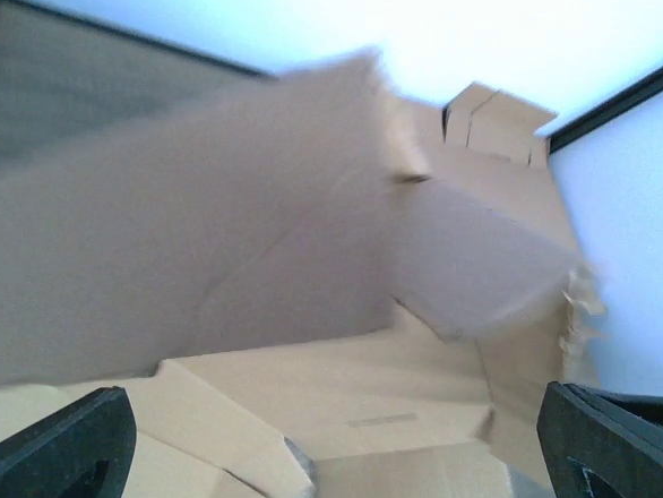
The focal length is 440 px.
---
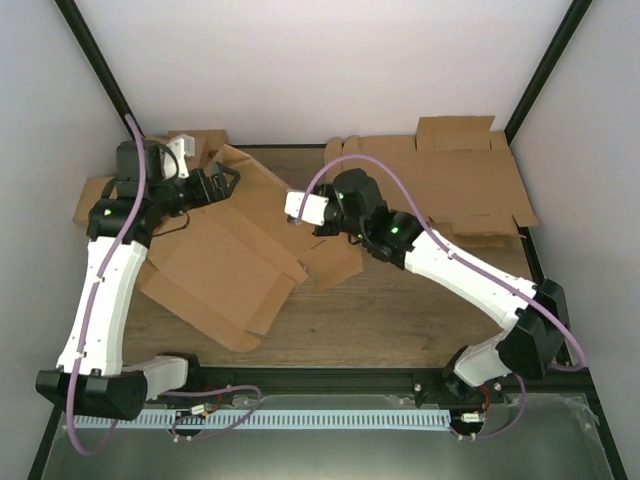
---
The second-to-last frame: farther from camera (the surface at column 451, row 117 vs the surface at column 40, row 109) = surface at column 451, row 117
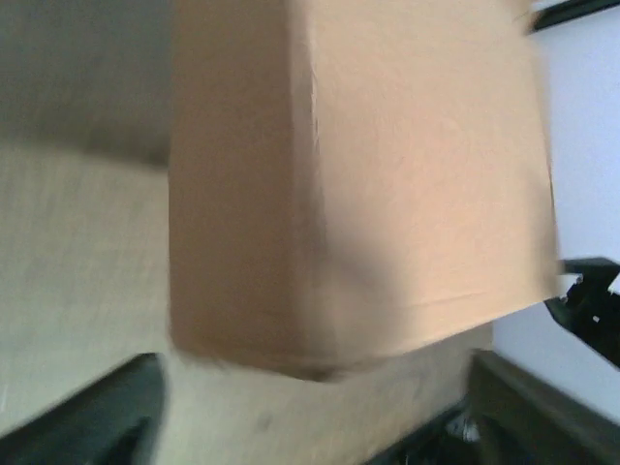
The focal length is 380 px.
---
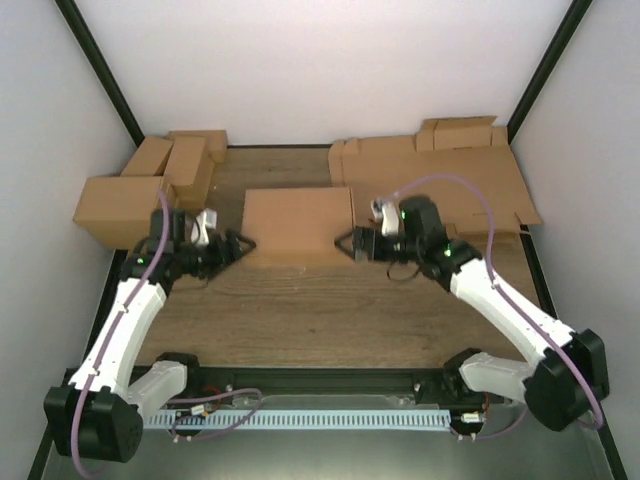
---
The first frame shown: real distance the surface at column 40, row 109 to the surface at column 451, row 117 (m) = 0.600
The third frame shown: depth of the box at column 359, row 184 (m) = 0.115
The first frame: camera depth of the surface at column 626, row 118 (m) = 0.808
